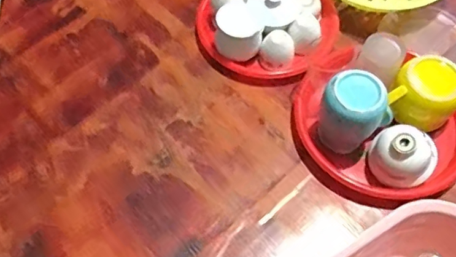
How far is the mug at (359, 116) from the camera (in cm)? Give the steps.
Edge pixels: (352, 69), (352, 152)
True size ≈ 11.5 cm
Size in the image = 152 − 69 = 83 px
Focal length ≈ 490 px
Depth = focal length × true size / size in the image = 490 × 11.5 / 83 = 67.9 cm
